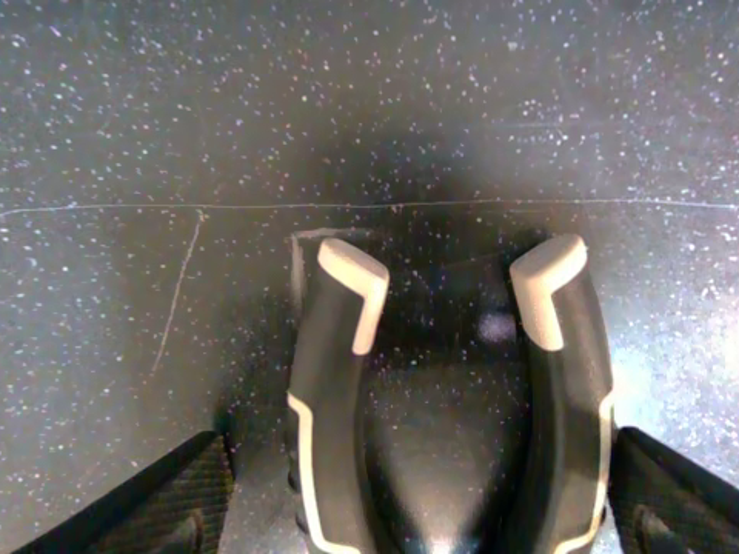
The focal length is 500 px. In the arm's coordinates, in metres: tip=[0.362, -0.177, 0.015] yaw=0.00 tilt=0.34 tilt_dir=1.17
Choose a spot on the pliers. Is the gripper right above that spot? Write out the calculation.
Pliers: pixel (336, 370)
Spot straight below the gripper: (407, 455)
Offset right in the picture ≈ -0.013 m
Offset up in the picture ≈ 0.023 m
Picture right, in the arm's axes = (cos(yaw), sin(yaw)) = (cos(0.00), sin(0.00)) = (1.000, 0.000)
Picture up, in the arm's axes = (-sin(yaw), cos(yaw)) = (0.000, 1.000)
Move = offset right * picture right + offset up * picture up = -0.013 * (1.000, 0.000) + 0.023 * (0.000, 1.000) = (-0.013, 0.023) m
Target = tip + move = (0.362, -0.177) + (-0.013, 0.023) = (0.349, -0.154) m
Length of the move = sqrt((-0.013)^2 + 0.023^2) = 0.026 m
Lined up (within 0.02 m)? 0.026 >= 0.02, so no
